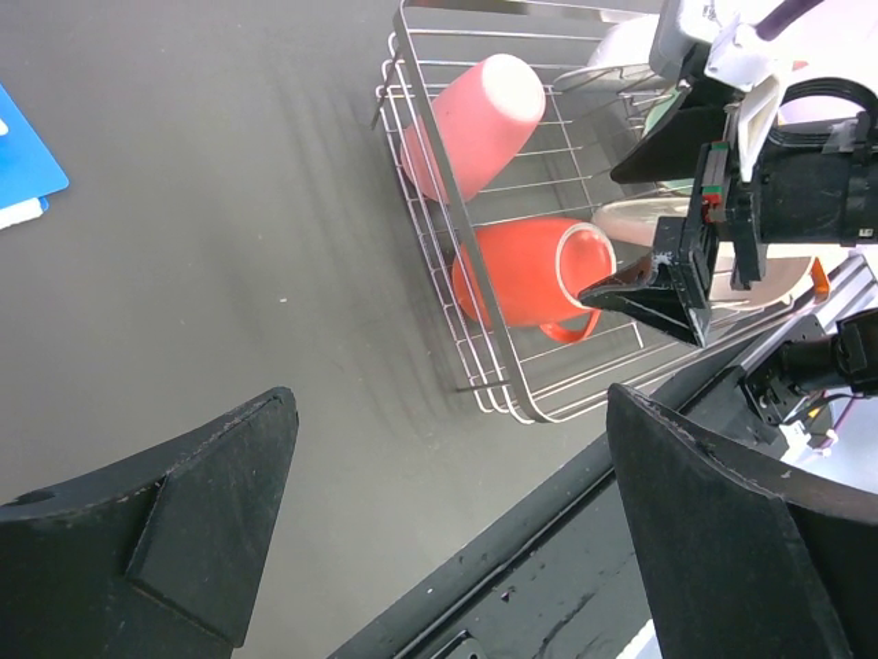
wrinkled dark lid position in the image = no wrinkled dark lid in this image
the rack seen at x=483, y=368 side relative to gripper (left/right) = right
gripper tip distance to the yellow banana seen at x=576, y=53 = no yellow banana in view
